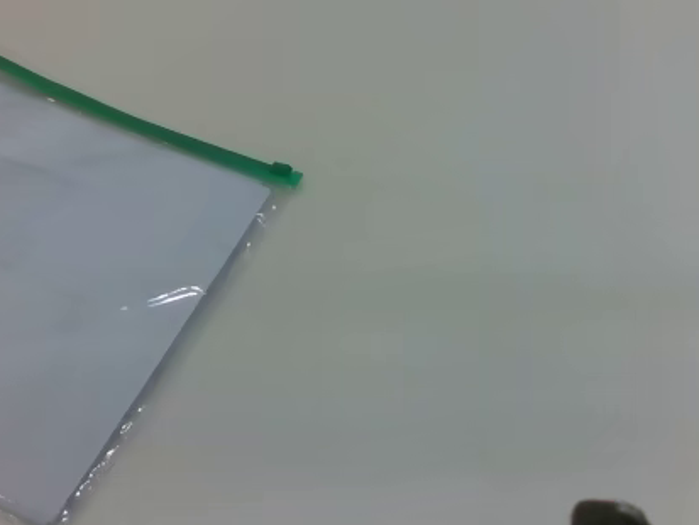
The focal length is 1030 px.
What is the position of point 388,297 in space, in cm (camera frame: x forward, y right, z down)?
(55.0, 2.1, 1.9)

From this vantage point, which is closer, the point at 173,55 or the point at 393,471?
the point at 393,471

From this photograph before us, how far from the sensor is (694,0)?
0.660 metres

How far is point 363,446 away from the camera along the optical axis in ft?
1.662

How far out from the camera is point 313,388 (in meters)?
0.523

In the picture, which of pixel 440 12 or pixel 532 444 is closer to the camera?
pixel 532 444

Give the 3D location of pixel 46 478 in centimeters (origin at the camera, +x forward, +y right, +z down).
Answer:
(50.2, -14.7, 10.5)

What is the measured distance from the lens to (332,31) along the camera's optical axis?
658 millimetres

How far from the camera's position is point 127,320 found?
0.547 m

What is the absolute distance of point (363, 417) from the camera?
51.4 centimetres

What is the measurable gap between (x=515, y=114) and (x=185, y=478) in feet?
0.943

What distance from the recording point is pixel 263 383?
0.525 m

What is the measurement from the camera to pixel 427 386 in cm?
52.1

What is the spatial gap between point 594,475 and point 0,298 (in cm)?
32.3

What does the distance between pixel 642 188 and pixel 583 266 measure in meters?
0.064

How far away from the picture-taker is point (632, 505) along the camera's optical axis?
0.485 m

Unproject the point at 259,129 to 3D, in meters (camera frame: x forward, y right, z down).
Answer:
(0.617, -0.053, -0.079)

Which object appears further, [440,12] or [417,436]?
[440,12]

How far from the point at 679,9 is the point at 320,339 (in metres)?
0.323

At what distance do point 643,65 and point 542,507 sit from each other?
0.955 feet

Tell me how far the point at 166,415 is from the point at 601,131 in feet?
0.978
